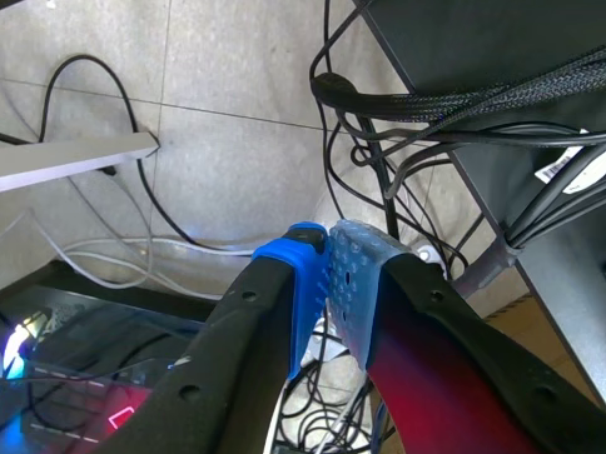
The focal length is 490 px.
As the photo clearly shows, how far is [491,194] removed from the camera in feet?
0.974

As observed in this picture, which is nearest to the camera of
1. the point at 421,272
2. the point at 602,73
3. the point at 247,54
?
the point at 421,272

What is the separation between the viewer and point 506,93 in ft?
0.815

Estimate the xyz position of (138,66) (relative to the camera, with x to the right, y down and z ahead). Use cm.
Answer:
(-29.1, -28.3, 85.6)

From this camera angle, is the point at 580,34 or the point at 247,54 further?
the point at 247,54

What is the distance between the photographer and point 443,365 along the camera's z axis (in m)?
0.078

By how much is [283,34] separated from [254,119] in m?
0.150

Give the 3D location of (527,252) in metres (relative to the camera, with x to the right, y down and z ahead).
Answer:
(0.138, 0.015, 0.305)

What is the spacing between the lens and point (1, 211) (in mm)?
972

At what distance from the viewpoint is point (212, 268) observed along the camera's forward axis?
949 mm

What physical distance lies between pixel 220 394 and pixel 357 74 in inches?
31.94

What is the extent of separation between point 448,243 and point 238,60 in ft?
1.582

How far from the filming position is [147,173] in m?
0.910

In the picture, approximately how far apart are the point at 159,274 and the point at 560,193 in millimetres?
819

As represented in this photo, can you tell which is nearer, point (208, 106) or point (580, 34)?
point (580, 34)

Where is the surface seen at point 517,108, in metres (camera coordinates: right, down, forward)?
(0.114, -0.063, 0.262)

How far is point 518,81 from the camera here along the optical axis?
0.811 ft

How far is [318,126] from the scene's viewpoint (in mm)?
850

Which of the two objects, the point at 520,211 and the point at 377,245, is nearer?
the point at 377,245

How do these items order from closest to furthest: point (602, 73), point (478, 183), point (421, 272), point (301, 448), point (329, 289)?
point (421, 272) → point (329, 289) → point (602, 73) → point (478, 183) → point (301, 448)

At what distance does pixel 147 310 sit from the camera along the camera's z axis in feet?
2.822

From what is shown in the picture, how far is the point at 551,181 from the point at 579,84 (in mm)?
57

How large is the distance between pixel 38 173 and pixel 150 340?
45.7 cm
